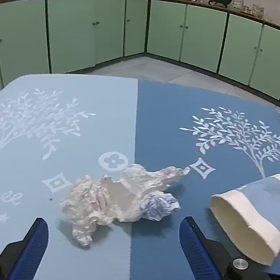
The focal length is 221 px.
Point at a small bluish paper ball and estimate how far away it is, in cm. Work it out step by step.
Location: (159, 206)
Edges: (140, 216), (173, 195)
Span in pixels = √((173 − 140)² + (216 − 195)²) = 39 px
True span ≈ 3.2 cm
Depth = focal length × true span / span in pixels = 221 × 3.2 / 39 = 18.1 cm
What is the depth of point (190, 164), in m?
0.249
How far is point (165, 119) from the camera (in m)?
0.325
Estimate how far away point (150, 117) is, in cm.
32.3
